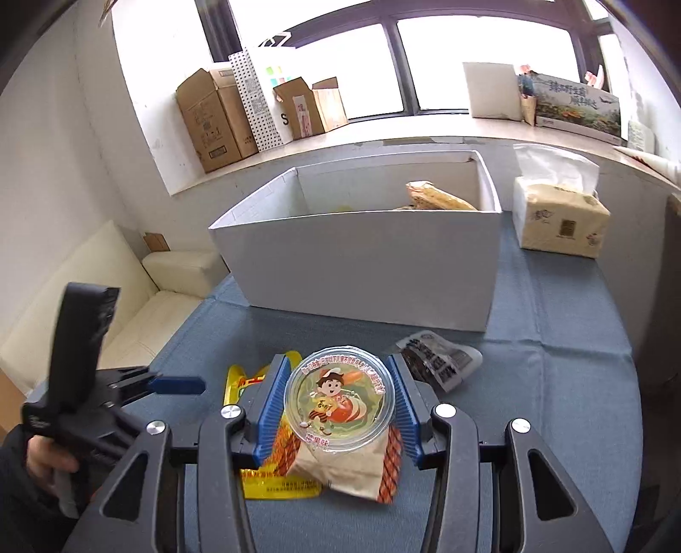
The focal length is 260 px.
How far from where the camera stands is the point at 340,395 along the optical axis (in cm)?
10.4

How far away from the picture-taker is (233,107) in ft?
2.138

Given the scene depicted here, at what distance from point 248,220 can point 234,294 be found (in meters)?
0.114

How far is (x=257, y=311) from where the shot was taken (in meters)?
0.325

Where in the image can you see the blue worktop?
(553, 383)

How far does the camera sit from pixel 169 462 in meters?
0.052

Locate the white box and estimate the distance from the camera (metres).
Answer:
[362, 264], 0.215 metres

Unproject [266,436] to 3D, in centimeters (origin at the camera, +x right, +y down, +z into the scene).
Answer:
(-2.2, 4.5, 7.3)

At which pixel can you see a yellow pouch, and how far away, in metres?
(273,485), 0.155 metres

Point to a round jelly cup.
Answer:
[339,398]

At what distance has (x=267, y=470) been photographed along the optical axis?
0.162m

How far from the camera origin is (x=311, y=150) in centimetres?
46.8

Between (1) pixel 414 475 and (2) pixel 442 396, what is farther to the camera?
(2) pixel 442 396

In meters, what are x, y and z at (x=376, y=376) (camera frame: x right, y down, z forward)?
(0.017, 0.035, 0.106)

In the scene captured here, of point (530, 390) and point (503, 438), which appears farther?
point (530, 390)

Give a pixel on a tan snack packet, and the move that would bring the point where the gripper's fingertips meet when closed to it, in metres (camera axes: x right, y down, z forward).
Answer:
[345, 468], offset (0.005, 0.079, 0.017)

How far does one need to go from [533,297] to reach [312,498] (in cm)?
28.1

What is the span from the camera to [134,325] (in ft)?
2.948

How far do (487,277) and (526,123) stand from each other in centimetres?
65.8

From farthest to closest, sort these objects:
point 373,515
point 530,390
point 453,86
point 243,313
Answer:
1. point 453,86
2. point 243,313
3. point 530,390
4. point 373,515

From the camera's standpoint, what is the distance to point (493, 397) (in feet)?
0.549

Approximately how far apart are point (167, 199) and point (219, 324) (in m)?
0.755
